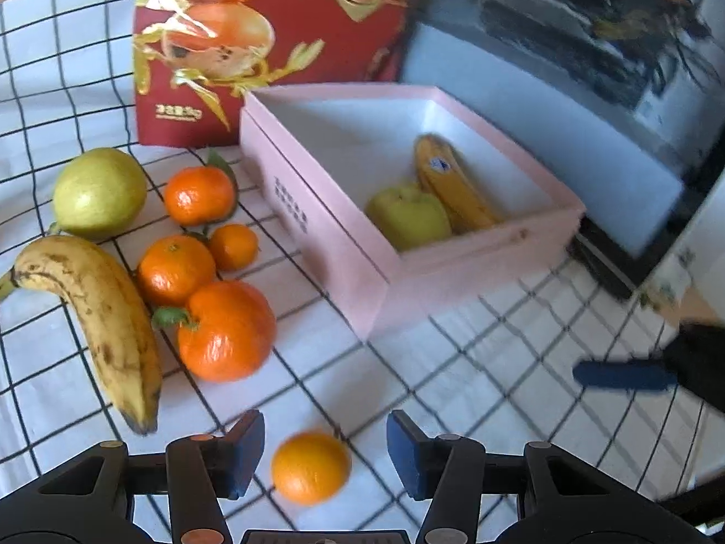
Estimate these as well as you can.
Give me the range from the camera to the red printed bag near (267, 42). Somewhere near 26.8 cm.
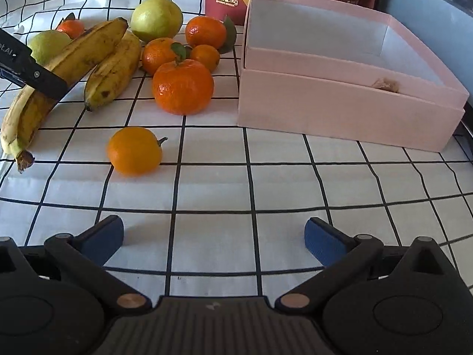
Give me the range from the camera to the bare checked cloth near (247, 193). Somewhere near 17.0 cm.
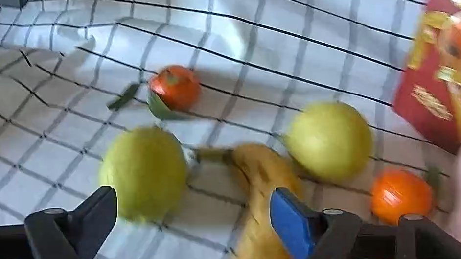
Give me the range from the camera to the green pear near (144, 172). Somewhere near 21.4 cm.
